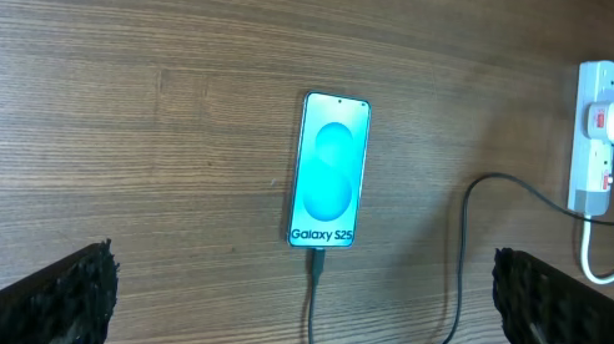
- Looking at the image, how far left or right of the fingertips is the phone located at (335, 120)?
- Close to 2.1 centimetres right.
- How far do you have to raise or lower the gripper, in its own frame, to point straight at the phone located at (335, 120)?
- Move 9.4 centimetres down.
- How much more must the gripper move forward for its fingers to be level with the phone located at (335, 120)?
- Looks like 28.1 centimetres.
